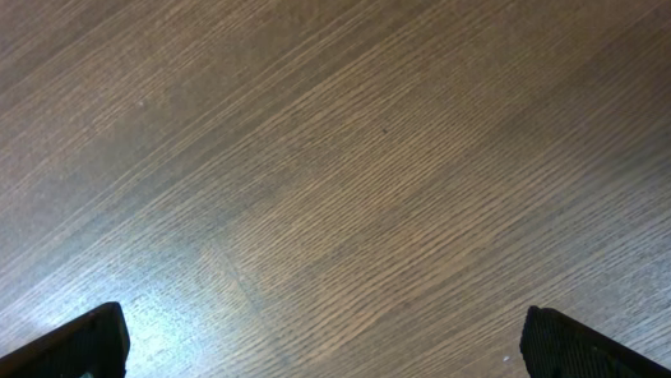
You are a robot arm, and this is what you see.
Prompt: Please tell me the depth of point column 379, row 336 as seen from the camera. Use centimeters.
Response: 25.5

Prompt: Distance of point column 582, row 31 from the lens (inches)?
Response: 9.3

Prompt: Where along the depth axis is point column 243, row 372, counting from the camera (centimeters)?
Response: 26.8

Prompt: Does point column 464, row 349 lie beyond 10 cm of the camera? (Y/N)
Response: Y.

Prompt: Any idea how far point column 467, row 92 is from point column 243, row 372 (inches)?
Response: 8.8

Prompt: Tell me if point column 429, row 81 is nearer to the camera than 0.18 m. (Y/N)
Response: N.

